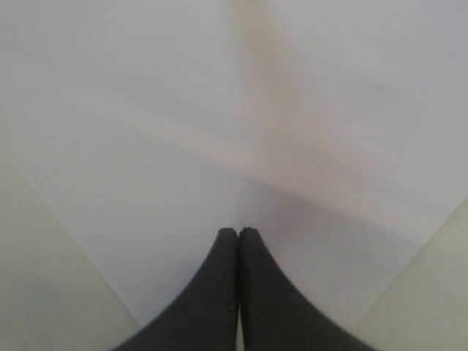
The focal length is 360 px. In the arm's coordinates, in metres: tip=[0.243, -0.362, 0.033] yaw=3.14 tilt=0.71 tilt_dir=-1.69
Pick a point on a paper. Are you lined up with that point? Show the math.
Paper: pixel (183, 146)
Going straight down, the gripper lands at: (234, 257)
Offset right in the image ≈ -0.020 m
Offset up in the image ≈ 0.043 m
Image right, in the arm's axes = (cos(yaw), sin(yaw)) = (cos(3.14), sin(3.14)) = (-1.000, 0.002)
Image up, in the arm's axes = (-sin(yaw), cos(yaw)) = (-0.002, -1.000)
Move = offset right * image right + offset up * image up = -0.020 * (-1.000, 0.002) + 0.043 * (-0.002, -1.000) = (0.020, -0.043) m
Target = tip + move = (0.243, -0.362) + (0.020, -0.043) = (0.263, -0.405) m
Distance to move = sqrt(0.020^2 + (-0.043)^2) = 0.047 m
Lined up (within 0.02 m)? 0.047 >= 0.02, so no
